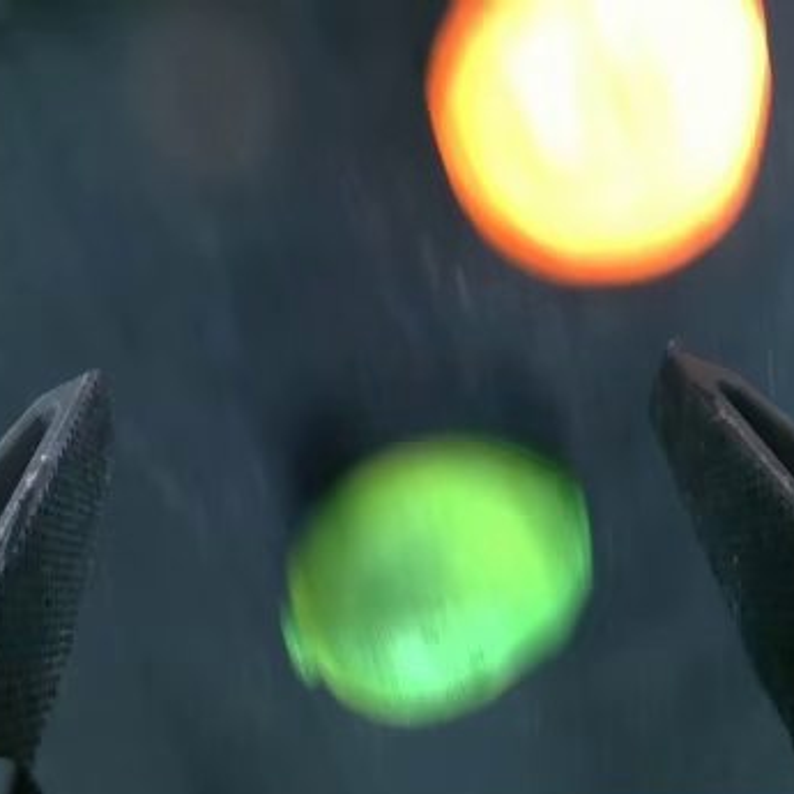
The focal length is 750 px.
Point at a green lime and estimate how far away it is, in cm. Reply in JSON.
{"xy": [440, 562], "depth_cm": 16.9}
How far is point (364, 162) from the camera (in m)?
0.20
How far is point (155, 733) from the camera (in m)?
0.24
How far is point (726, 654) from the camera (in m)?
0.24
